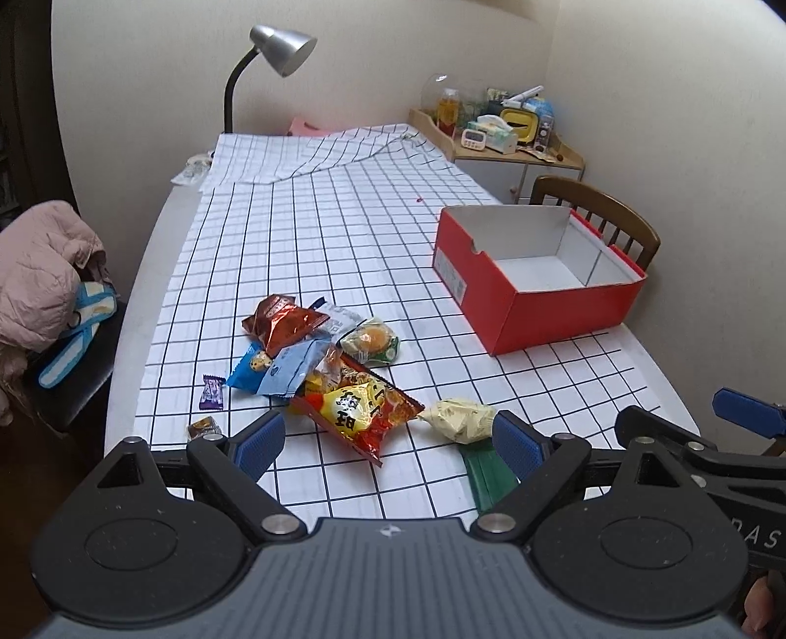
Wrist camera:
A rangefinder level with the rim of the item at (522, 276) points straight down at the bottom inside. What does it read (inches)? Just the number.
4.1
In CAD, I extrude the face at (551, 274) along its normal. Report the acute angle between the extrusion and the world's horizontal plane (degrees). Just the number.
89
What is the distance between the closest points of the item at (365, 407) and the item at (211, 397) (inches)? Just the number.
4.1
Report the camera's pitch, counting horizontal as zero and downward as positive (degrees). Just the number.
43
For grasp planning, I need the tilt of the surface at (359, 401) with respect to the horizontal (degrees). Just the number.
10
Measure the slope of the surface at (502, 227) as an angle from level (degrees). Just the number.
86
